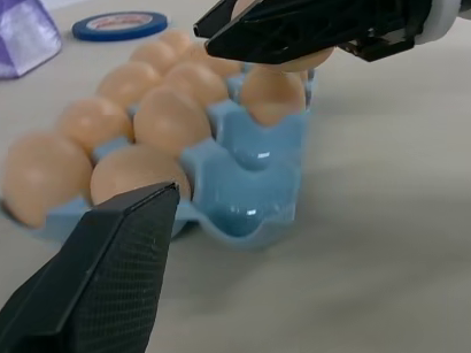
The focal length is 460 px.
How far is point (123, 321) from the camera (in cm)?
7.1
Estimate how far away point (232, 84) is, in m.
0.272
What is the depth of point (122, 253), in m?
0.072
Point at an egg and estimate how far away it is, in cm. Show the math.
Position in the image: (48, 170)
Opposite edges: (3, 200), (81, 150)
Span in pixels = √((81 - 3)² + (200 - 150)²) = 93 px
Real span ≈ 3.9 cm
Distance from the camera = focal length × real span / span in pixels = 460 × 3.9 / 93 = 19.3 cm
